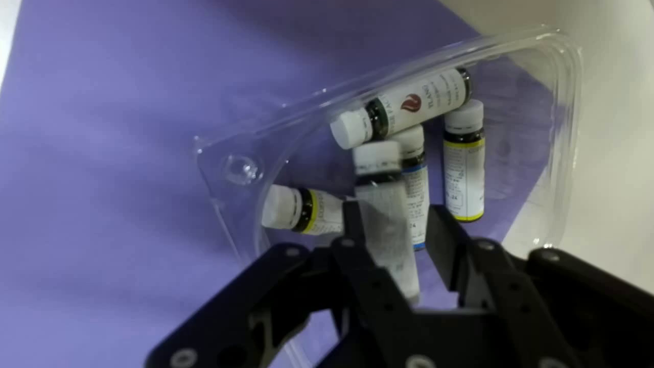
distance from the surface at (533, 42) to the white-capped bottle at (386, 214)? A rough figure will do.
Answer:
0.17 m
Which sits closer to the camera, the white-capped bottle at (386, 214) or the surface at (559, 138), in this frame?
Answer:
the white-capped bottle at (386, 214)
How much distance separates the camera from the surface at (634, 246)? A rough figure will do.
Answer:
0.45 m
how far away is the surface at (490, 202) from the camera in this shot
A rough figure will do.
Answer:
0.29 m
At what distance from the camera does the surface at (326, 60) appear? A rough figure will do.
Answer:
0.19 m
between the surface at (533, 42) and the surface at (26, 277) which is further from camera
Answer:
the surface at (533, 42)
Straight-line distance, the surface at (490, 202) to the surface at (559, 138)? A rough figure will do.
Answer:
0.08 m
